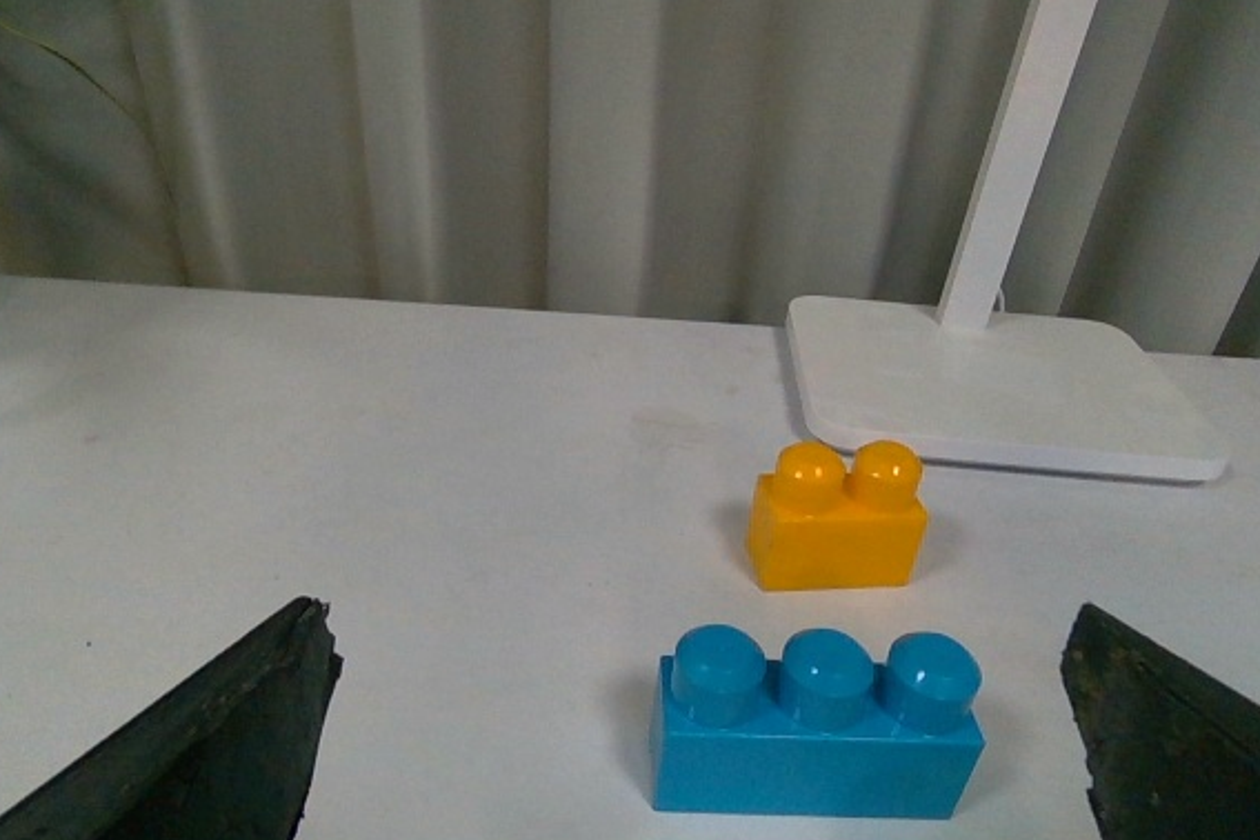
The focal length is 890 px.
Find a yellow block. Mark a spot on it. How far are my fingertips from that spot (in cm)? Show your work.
Where the fingertips would meet: pixel (695, 629), depth ≈ 10.2 cm
Yellow block: pixel (832, 527), depth ≈ 35.4 cm
Forward = object depth - fingertip depth = 35.4 - 10.2 = 25.2 cm
Right of the fingertips ≈ 8.0 cm
Down from the fingertips ≈ 0.5 cm
Distance = √(forward² + right² + down²) = √(25.2² + 8.0² + 0.5²) = 26.4 cm
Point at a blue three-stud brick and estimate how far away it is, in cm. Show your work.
Pixel: (821, 732)
Opposite edges: (655, 716), (979, 727)
Apparent span = √((979 - 655)² + (727 - 716)²) = 324 px
Real span ≈ 9.7 cm
Distance = focal length · real span / apparent span = 890 · 9.7 / 324 = 26.6 cm
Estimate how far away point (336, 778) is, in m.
0.29
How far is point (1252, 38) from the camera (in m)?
0.54
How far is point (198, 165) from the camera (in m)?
0.60
